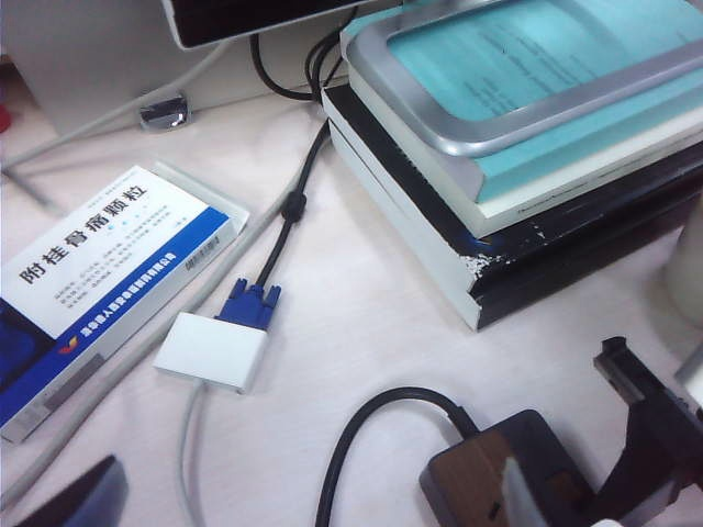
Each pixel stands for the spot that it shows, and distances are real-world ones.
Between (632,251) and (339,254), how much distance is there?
0.22 metres

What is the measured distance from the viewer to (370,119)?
391 millimetres

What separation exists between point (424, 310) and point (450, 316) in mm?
19

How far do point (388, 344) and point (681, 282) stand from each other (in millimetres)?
203

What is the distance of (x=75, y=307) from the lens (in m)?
0.32

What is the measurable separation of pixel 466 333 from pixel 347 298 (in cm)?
8.6

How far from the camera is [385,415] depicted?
0.31 m

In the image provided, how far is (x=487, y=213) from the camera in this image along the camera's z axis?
309 mm

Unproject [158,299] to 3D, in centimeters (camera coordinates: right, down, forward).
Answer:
(-13.6, 2.3, 33.8)

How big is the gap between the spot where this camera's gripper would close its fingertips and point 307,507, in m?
0.21

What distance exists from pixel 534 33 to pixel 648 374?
0.27 metres

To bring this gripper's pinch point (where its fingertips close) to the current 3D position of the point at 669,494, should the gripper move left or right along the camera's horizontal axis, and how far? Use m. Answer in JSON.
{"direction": "right", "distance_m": 0.140}

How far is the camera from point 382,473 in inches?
11.30

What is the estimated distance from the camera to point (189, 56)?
0.42 metres

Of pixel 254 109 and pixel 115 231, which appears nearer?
pixel 115 231

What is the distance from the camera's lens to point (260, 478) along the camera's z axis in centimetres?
28.5

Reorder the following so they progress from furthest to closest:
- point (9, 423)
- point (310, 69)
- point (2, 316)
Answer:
point (310, 69) > point (2, 316) > point (9, 423)

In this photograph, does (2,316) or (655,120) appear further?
(655,120)

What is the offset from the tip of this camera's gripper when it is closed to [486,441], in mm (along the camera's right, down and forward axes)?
(76, 57, 173)

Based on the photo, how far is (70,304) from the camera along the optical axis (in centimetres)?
32.0

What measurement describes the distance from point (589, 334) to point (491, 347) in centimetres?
6.9

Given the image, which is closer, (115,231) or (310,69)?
(115,231)

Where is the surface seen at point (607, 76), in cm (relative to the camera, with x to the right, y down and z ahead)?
(16.7, -12.8, 34.0)

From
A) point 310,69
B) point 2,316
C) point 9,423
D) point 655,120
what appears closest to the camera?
point 9,423

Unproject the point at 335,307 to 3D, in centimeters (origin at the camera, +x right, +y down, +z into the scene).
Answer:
(-1.8, 3.0, 35.0)

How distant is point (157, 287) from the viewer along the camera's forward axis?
1.094 feet

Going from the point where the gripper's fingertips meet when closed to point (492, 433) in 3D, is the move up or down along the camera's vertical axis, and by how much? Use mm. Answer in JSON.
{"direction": "down", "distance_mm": 53}
